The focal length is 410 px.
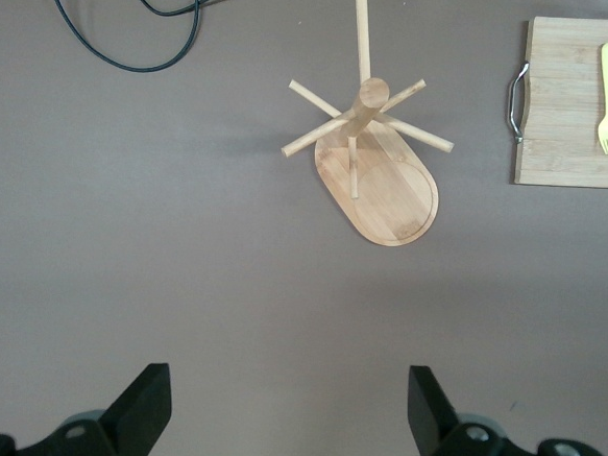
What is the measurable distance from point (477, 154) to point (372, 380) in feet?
1.279

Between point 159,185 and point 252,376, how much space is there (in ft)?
1.096

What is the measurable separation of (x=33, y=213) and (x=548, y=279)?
0.809 metres

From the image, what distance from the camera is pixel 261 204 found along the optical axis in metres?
0.623

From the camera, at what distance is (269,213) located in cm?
62.4

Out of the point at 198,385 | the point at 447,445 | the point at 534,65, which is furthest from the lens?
the point at 198,385

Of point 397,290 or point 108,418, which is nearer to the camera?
point 108,418

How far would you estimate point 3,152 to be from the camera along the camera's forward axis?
0.620 meters

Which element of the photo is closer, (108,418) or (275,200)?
(108,418)

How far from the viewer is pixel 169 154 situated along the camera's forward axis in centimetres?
61.9

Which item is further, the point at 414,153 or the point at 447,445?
the point at 414,153

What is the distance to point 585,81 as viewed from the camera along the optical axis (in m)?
0.583

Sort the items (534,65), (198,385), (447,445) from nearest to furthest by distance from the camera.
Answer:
(447,445)
(534,65)
(198,385)

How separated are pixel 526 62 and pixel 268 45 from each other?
381 millimetres

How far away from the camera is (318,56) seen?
0.604m

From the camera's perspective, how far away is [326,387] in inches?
25.39

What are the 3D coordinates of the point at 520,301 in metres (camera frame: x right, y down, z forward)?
(0.345, 0.116, 0.629)

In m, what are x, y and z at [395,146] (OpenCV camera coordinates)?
(0.137, -0.121, 0.602)

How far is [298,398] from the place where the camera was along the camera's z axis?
647 millimetres

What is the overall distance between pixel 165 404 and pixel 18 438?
71.3 centimetres

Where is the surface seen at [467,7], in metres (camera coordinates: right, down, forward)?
(0.242, -0.326, 0.594)

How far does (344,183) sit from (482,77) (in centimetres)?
26.1

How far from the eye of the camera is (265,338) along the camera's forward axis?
0.640 meters
